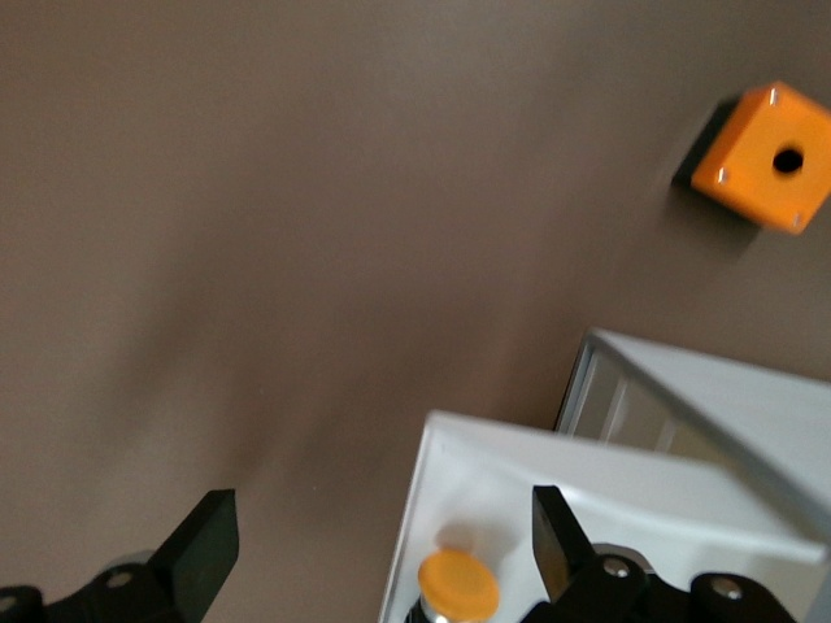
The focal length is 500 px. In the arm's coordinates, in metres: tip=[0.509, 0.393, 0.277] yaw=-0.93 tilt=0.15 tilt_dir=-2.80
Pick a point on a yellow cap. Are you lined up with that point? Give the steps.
Yellow cap: pixel (460, 587)
Spot straight below the gripper: (417, 298)
Offset right in the image ~ 0.028 m
Offset up in the image ~ -0.078 m
Image right, in the arm's axes = (cos(yaw), sin(yaw)) = (cos(-0.93), sin(-0.93)) = (0.598, -0.802)
Image up, in the arm's axes = (-sin(yaw), cos(yaw)) = (0.802, 0.598)
Move = offset right * image right + offset up * image up = 0.028 * (0.598, -0.802) + (-0.078) * (0.802, 0.598) = (-0.046, -0.069) m
New position = tip + move = (0.509, 0.393) + (-0.046, -0.069) = (0.463, 0.324) m
Length of the move = sqrt((-0.046)**2 + (-0.069)**2) = 0.083 m
Lined up (within 0.02 m)? 0.083 >= 0.02, so no
